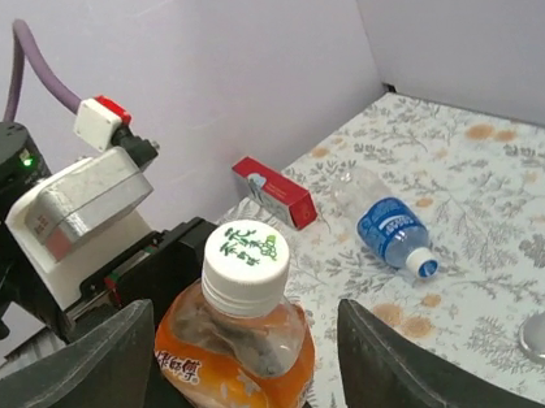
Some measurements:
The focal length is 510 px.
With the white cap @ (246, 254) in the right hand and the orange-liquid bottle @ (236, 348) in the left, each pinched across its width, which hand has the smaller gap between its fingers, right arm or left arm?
right arm
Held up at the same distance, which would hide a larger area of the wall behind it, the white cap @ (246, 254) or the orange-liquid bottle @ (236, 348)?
the orange-liquid bottle
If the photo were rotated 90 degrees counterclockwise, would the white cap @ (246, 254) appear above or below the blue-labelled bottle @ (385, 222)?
below
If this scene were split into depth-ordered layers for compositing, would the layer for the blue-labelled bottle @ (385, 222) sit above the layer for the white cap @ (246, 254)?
no
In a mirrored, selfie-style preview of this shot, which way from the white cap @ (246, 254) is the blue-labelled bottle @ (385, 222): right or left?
left
